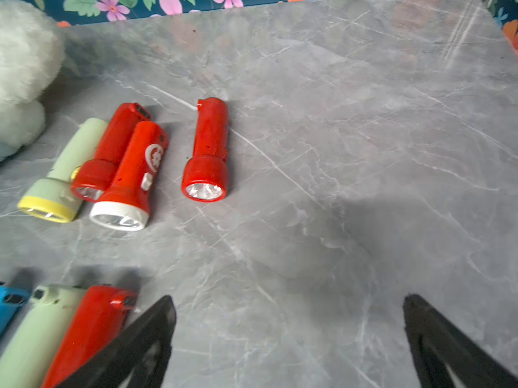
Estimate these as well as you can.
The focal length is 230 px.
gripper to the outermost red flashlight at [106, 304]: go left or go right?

Left

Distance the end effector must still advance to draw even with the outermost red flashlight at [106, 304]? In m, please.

0.064m

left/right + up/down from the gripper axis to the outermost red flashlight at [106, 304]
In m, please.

0.150m to the left; 0.088m down

